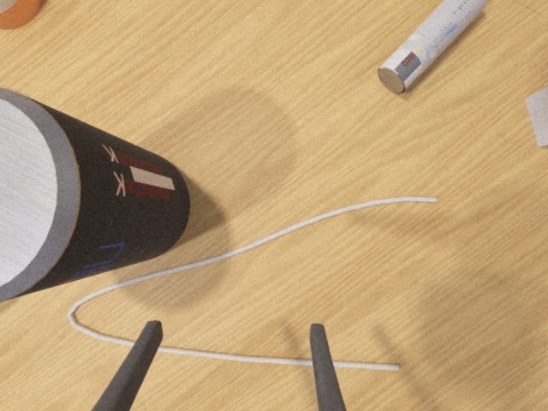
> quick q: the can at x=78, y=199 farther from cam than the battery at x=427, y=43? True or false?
False
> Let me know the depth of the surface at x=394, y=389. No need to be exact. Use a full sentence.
The range from the camera to the surface at x=394, y=389 is 188 millimeters.
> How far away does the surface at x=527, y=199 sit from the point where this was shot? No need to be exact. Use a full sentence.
In camera coordinates, the surface at x=527, y=199 has a depth of 187 millimeters.
